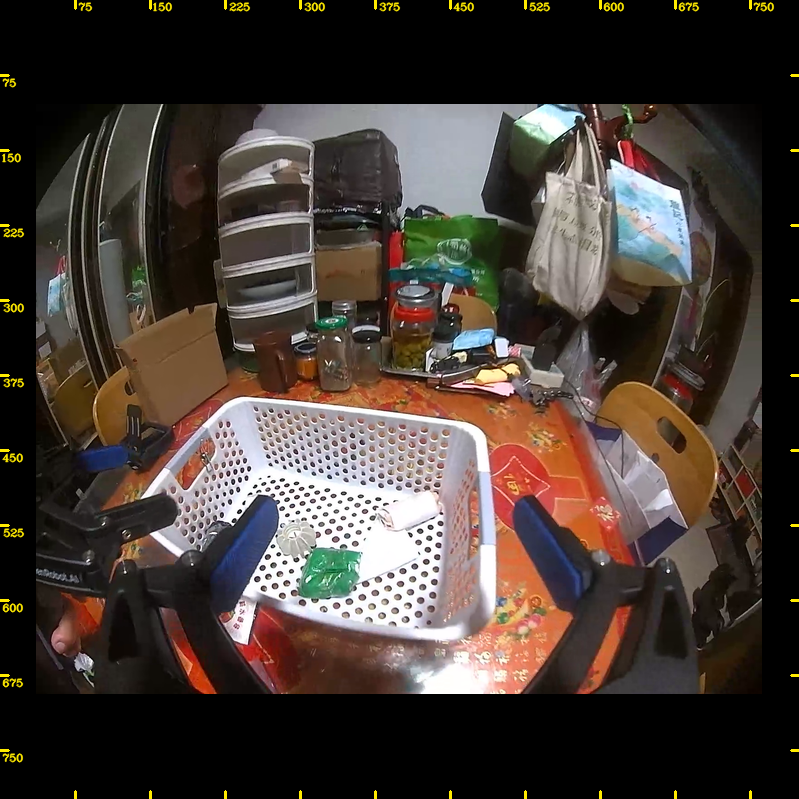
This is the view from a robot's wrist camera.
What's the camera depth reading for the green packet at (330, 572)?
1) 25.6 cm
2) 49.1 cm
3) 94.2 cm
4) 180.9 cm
1) 25.6 cm
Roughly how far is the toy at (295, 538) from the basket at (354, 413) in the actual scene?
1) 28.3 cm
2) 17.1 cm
2) 17.1 cm
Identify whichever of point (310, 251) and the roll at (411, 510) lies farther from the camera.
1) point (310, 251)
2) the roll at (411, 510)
1) point (310, 251)
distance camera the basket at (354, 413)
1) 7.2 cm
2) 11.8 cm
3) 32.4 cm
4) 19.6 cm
3) 32.4 cm
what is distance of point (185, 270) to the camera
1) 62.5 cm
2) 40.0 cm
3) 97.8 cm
3) 97.8 cm
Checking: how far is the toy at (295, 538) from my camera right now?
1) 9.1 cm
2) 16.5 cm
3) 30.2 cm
3) 30.2 cm
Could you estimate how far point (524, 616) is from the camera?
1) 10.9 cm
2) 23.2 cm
2) 23.2 cm
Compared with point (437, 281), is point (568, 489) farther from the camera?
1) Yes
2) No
2) No
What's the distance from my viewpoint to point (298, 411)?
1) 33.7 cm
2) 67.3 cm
1) 33.7 cm
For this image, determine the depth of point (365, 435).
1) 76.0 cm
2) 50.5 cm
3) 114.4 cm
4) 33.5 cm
4) 33.5 cm
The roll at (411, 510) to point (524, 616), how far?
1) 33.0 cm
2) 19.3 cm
2) 19.3 cm
